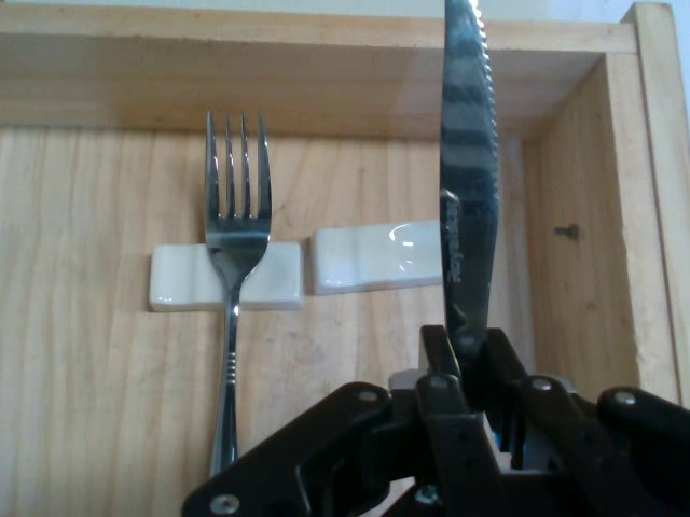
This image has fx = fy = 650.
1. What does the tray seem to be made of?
The tray seems to be made of light-coloured wood.
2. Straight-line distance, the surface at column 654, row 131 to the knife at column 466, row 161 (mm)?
155 millimeters.
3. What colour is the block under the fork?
Glossy white
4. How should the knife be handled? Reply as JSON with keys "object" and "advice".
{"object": "knife", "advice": "Grip it firmly by the handle and keep the serrated edge away from people."}
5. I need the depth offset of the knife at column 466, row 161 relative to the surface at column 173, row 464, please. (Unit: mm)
-150 millimeters.
